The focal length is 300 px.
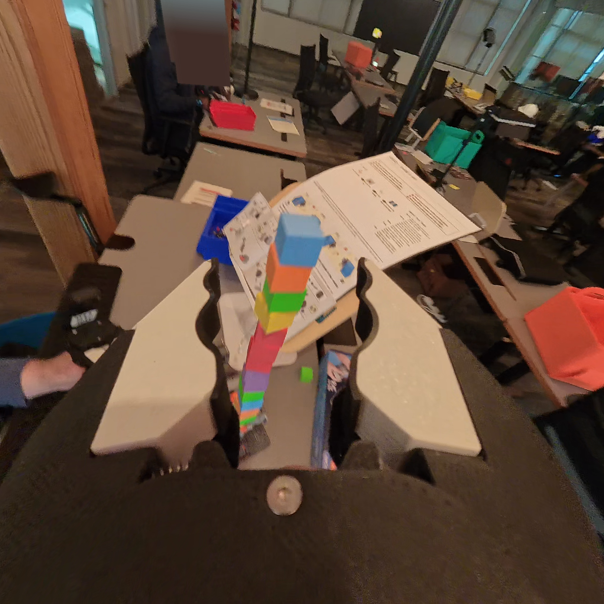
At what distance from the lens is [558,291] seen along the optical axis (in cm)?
204.1

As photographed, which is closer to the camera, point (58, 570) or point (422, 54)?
point (58, 570)

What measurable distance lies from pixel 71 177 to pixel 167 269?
39.8cm

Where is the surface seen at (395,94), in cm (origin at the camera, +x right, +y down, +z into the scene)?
(147.7, -338.1, 473.3)

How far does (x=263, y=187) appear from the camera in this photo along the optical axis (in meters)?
1.801

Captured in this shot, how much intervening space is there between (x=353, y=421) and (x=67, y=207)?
1.150 metres

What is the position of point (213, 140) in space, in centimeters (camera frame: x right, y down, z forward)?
(-64.3, -117.1, 205.6)

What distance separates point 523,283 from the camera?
1983mm

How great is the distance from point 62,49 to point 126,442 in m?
1.049

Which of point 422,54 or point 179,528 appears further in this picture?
point 422,54

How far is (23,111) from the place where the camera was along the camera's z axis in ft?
2.215

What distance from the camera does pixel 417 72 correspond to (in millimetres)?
977

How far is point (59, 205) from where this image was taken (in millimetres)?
879

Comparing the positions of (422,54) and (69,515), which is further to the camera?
(422,54)

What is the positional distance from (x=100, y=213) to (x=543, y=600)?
1254 mm

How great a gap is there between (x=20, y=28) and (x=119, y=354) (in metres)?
0.930

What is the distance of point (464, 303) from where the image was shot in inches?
111.70

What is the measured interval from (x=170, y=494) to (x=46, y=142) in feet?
3.440

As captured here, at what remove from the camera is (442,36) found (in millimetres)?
913

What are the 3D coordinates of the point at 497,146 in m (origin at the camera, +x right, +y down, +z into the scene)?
(1.780, -1.450, 2.775)

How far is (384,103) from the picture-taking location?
4.259m
